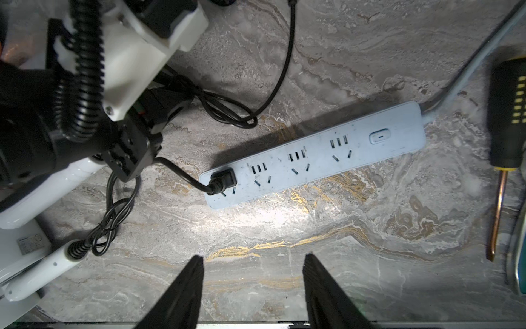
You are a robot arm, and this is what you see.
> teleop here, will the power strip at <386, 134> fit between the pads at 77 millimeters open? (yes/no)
yes
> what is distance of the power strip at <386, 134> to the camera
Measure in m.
0.174
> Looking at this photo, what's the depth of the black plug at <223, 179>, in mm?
190
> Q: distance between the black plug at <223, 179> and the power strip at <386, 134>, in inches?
6.4
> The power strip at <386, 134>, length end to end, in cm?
18.7
